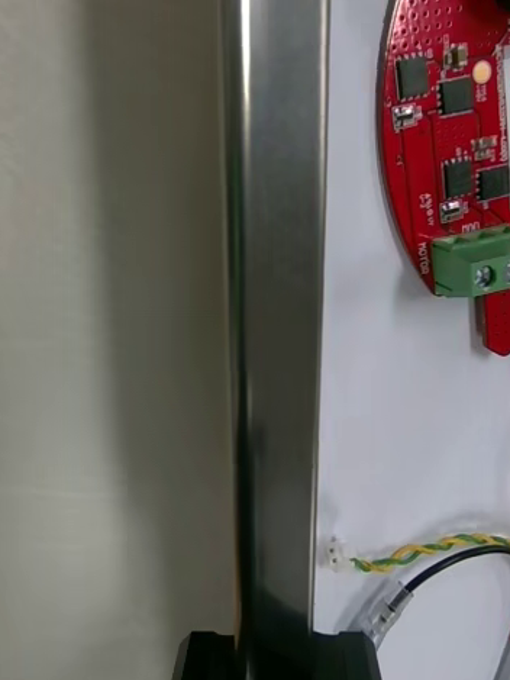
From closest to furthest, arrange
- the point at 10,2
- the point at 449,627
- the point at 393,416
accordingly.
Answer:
1. the point at 10,2
2. the point at 393,416
3. the point at 449,627

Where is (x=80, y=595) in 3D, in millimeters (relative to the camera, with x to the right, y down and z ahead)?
(-36, 53, 117)

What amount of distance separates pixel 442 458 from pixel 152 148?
0.340 ft

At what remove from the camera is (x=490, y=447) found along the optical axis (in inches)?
5.96

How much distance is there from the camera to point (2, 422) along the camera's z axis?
0.339 feet

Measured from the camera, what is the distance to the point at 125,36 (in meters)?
0.093

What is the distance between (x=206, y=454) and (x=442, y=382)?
0.062 meters

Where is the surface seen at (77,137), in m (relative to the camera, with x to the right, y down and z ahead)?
(-0.029, -0.033, 0.095)

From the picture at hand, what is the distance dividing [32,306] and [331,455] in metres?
0.074

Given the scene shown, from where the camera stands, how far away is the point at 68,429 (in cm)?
10.7

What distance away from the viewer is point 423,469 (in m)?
0.146

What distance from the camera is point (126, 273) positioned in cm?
10.3

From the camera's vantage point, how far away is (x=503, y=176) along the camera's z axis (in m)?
0.122

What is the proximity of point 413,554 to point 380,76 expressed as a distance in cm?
11.9

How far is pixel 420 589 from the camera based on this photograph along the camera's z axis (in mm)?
158

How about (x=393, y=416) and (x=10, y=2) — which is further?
(x=393, y=416)

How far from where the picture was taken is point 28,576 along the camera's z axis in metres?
0.113

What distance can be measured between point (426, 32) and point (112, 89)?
0.061m

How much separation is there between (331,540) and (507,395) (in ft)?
0.197

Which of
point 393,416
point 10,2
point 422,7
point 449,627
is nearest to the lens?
point 10,2

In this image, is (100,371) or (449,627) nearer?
(100,371)

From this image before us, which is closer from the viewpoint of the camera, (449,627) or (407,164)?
(407,164)

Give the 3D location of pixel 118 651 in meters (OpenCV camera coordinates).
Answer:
(-0.030, 0.069, 0.124)
